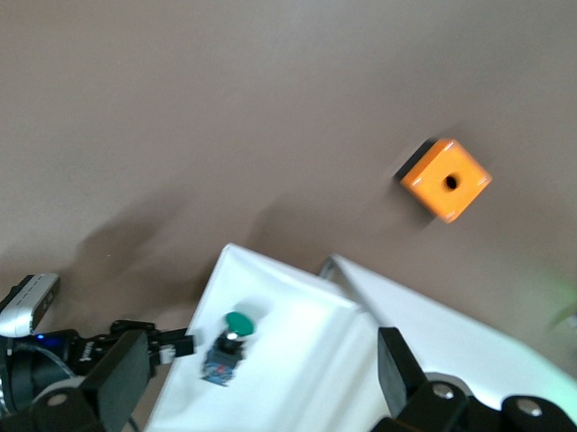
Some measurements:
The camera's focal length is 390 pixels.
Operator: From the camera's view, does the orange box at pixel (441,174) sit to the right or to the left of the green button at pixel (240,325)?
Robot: right
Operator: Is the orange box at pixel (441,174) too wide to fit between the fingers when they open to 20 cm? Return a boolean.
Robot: false
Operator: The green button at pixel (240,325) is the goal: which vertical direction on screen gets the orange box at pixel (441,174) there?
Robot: down
